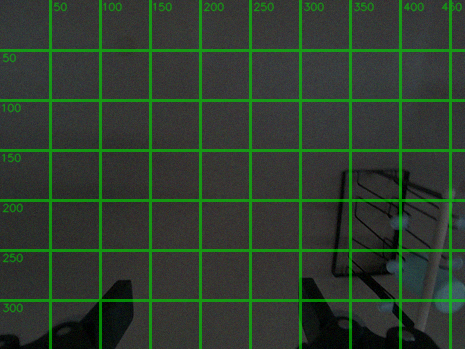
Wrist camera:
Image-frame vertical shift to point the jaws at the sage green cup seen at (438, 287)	Down.
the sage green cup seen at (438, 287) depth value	41 centimeters.
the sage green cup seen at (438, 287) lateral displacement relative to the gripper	31 centimeters to the right.
